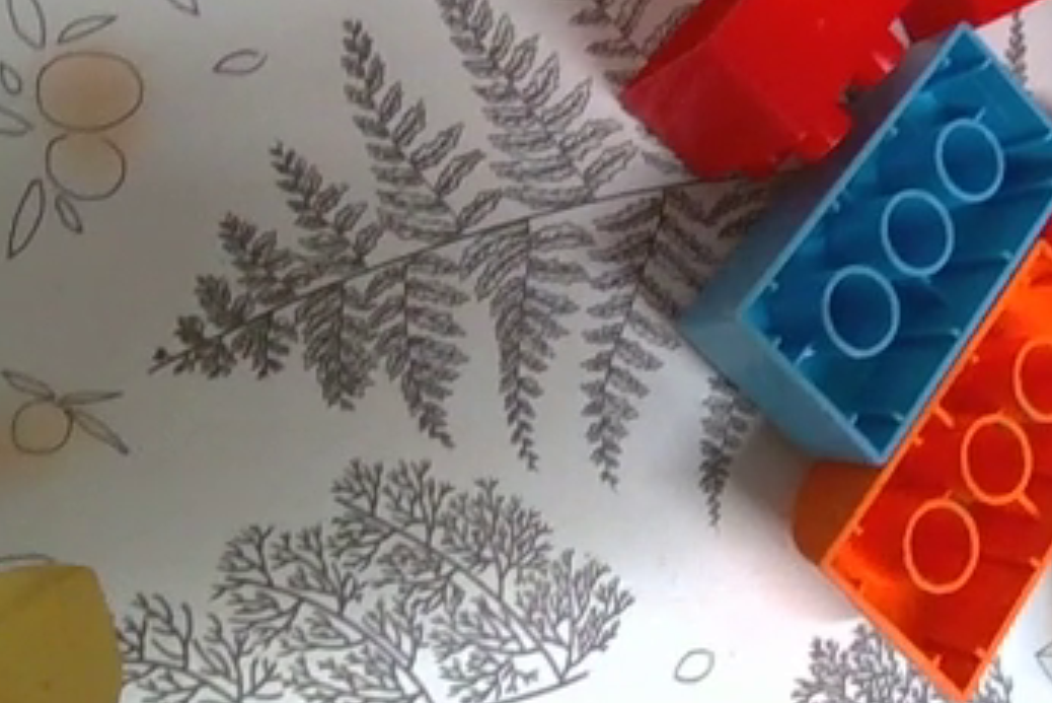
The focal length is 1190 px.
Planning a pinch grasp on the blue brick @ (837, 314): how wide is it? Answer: Probably around 3.5cm.
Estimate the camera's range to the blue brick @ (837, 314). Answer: Somewhere near 17.8cm.
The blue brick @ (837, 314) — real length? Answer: Roughly 6.6cm.
